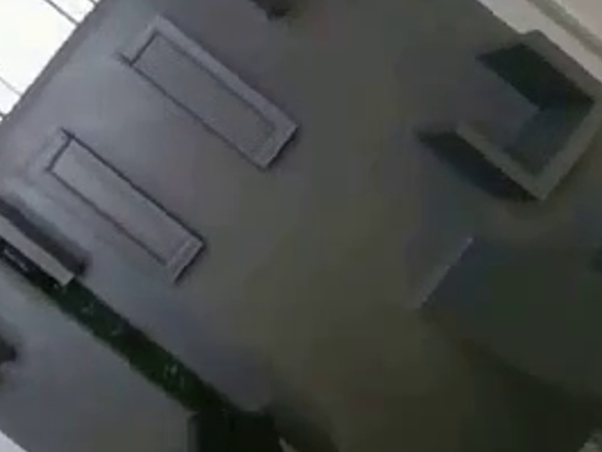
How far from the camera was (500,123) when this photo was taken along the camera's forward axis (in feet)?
1.00

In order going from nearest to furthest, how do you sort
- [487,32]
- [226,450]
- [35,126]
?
[226,450] < [35,126] < [487,32]

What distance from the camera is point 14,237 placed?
25.8 centimetres

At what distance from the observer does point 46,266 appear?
0.853 ft

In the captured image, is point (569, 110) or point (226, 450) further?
point (569, 110)

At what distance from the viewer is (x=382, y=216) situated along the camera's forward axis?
299 mm

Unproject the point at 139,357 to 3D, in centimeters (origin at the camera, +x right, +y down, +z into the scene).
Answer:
(-4.9, 3.9, 26.8)

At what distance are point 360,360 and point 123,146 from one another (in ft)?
0.34

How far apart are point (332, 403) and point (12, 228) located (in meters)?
0.12

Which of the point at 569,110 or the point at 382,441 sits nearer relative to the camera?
the point at 569,110

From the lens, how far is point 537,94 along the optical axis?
11.64 inches

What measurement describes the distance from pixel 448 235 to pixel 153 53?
0.371 feet

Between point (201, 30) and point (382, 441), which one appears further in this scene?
point (382, 441)

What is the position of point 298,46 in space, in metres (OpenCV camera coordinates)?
(-0.001, -0.058, 0.291)

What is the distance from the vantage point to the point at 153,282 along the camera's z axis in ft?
0.95

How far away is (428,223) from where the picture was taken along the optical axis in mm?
302

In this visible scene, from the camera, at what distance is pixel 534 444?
0.32 m

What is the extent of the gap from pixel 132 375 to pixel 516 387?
12.7 centimetres

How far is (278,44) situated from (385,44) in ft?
0.12

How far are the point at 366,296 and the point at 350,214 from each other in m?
0.03

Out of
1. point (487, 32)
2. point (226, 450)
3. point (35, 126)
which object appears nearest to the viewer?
point (226, 450)

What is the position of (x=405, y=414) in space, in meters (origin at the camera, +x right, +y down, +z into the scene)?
(0.033, 0.062, 0.308)

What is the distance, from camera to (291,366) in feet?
0.98
